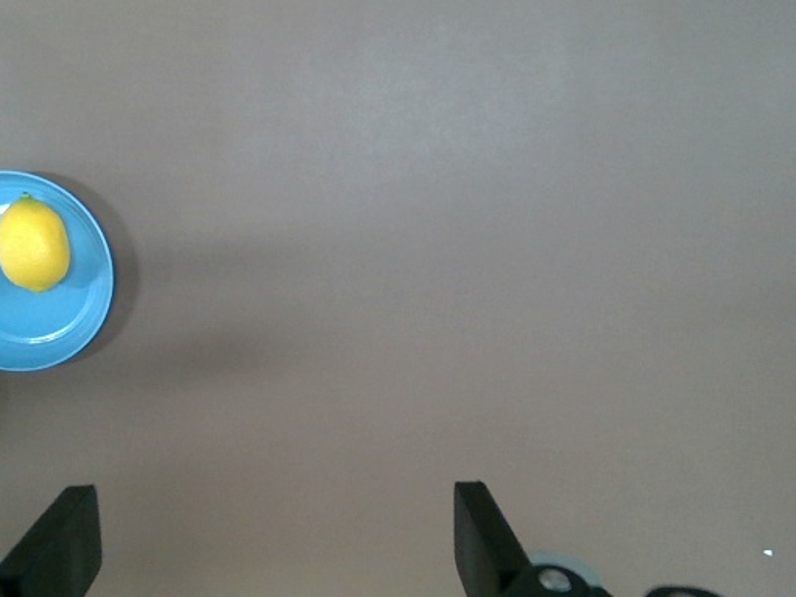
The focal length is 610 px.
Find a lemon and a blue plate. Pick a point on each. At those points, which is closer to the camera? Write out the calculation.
Lemon: at (31, 239), depth ≈ 54.6 cm
Blue plate: at (0, 324), depth ≈ 60.4 cm
Comparison: 54.6 < 60.4
Closer: lemon
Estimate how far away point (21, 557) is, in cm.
11.5
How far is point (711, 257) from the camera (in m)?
0.603
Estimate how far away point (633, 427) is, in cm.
62.9
